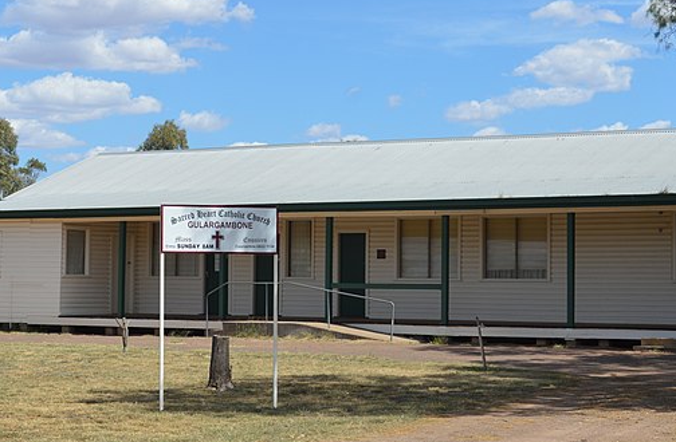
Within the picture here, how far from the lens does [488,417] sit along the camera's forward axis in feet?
47.5

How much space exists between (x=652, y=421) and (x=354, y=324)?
50.7 feet

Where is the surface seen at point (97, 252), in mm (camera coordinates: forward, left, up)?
(32815, 5802, -759)

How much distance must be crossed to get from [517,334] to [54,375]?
10362 mm

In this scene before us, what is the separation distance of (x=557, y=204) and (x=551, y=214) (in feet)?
6.80

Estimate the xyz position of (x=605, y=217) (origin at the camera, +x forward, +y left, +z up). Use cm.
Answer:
(2745, -540, 7)

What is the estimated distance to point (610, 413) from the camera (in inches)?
582

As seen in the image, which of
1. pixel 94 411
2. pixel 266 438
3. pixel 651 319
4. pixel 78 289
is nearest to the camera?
pixel 266 438

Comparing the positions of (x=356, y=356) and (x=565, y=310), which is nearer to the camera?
(x=356, y=356)

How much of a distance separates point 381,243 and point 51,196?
9.25m

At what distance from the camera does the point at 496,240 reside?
2871 centimetres

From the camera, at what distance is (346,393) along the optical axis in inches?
664

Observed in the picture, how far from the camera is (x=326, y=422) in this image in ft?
45.2

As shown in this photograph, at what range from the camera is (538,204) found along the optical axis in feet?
85.9

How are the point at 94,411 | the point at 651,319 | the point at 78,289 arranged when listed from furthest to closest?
the point at 78,289
the point at 651,319
the point at 94,411

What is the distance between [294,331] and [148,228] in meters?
6.48

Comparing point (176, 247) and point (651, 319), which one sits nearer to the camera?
point (176, 247)

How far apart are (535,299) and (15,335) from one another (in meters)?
11.4

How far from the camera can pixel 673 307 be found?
2672 centimetres

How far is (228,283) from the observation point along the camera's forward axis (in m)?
29.8

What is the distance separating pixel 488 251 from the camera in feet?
94.6

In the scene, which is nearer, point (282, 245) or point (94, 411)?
point (94, 411)

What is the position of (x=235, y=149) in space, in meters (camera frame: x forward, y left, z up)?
(37.00, 2.79, 1.95)
